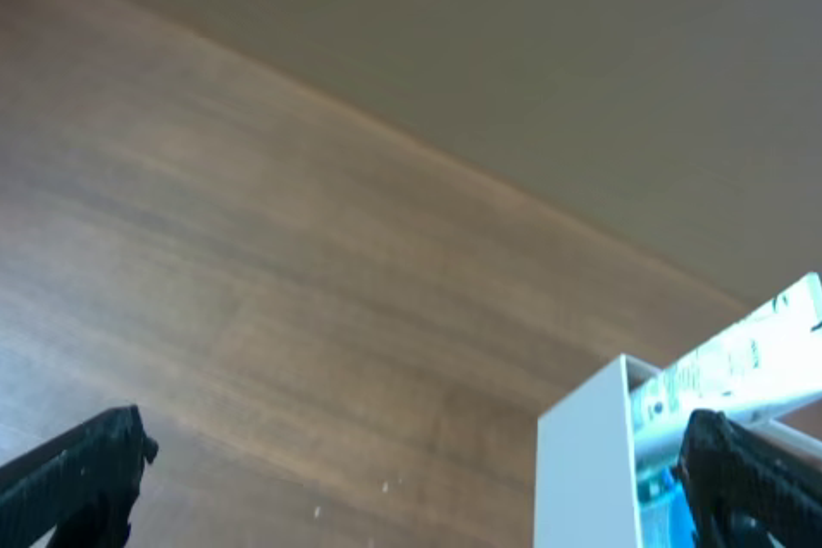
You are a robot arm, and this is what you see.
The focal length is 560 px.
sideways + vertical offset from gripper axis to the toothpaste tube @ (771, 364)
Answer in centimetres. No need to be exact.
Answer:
right: 18, down: 11
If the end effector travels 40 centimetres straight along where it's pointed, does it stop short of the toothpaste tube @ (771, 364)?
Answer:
No
